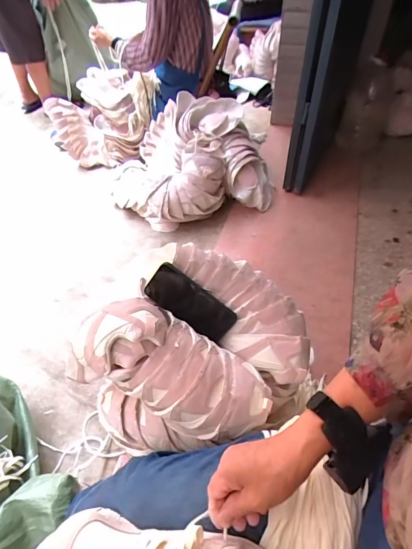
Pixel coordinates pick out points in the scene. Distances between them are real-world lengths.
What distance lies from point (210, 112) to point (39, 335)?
1.093 metres

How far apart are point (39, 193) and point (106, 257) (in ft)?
2.609

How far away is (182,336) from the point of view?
1.882 feet

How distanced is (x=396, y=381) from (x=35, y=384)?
38.96 inches

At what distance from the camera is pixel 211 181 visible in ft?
4.421

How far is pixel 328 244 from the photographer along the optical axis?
4.481 feet

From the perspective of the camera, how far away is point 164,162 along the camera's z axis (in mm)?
1412

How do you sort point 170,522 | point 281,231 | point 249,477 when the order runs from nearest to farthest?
point 249,477, point 170,522, point 281,231

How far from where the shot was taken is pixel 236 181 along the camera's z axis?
146.9cm

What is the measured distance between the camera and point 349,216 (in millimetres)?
1502

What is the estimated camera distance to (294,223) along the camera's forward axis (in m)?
1.450

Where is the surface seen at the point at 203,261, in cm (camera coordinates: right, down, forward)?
(-0.4, -2.6, 65.8)

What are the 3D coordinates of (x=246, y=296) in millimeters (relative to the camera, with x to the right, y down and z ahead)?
(74, 41, 640)

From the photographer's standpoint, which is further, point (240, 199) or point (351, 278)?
point (240, 199)

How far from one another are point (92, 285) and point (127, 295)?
0.530 metres

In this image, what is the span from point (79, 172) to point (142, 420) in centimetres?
160.6

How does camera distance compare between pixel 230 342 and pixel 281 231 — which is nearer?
pixel 230 342

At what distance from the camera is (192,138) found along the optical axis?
1.398 m

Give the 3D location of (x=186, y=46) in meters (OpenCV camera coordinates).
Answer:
(-0.084, -0.975, 1.475)

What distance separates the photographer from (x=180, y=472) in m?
0.415

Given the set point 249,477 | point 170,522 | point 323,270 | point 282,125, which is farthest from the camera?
point 282,125

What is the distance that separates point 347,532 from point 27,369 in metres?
0.976

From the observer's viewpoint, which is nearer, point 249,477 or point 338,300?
point 249,477
